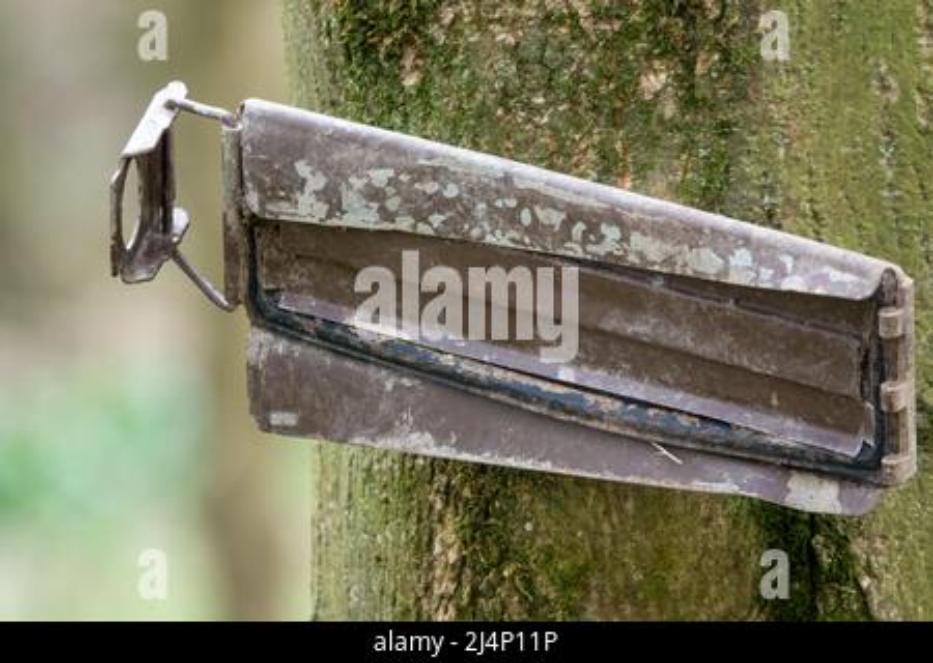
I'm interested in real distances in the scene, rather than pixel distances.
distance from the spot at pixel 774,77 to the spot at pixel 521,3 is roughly 10.3 cm
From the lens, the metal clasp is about 84.4 cm away.
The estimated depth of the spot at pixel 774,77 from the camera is 86.7 cm.
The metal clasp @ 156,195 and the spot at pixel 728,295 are 21.9 cm apart.
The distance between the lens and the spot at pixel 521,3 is 86.6 cm.
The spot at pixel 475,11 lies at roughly 87.6 cm from the camera.
